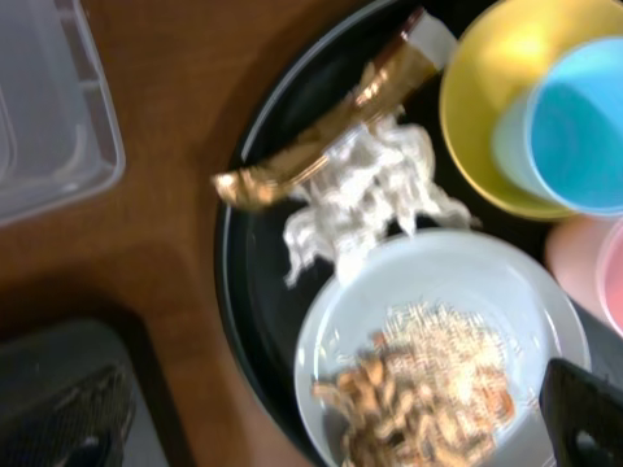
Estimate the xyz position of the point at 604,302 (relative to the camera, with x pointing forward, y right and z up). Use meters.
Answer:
(0.189, 0.139, -0.033)

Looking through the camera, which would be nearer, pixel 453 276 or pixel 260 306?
pixel 453 276

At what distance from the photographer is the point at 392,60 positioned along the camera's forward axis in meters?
0.247

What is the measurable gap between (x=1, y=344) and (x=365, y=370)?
25.8cm

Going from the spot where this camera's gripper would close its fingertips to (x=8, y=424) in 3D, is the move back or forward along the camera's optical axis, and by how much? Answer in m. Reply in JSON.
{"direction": "back", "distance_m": 0.026}

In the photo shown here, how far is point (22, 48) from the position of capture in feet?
0.955

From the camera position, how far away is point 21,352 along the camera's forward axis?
300mm

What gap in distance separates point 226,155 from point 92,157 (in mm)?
90

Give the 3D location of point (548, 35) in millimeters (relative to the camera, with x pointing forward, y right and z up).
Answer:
(237, 139, 116)

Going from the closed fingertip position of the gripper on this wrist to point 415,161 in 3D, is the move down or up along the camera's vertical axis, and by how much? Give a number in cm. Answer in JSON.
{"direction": "up", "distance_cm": 7.7}

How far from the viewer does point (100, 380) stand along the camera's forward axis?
8.6cm

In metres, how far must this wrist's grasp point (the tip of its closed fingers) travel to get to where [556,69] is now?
0.169

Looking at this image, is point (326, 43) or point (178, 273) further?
point (178, 273)

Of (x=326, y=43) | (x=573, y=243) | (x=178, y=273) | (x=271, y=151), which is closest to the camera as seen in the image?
(x=573, y=243)

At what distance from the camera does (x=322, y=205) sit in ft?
0.819

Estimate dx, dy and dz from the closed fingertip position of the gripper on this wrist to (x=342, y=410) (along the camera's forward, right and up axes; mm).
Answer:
(183, 15, -84)

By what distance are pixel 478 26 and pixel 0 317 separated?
0.366 m

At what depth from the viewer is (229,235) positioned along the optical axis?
271mm

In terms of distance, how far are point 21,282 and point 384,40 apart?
0.982 ft

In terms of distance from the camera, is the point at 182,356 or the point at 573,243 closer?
the point at 573,243

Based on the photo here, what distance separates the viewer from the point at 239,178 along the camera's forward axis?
0.249 meters

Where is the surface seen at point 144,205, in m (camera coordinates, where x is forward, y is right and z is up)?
(0.297, -0.114, 0.019)

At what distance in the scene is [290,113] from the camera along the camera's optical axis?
0.273m

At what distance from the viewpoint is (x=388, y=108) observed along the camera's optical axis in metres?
0.244

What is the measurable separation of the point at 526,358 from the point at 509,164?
0.137m

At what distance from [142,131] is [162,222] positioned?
6.3cm

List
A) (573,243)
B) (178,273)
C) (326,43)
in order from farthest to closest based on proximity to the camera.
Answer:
1. (178,273)
2. (326,43)
3. (573,243)
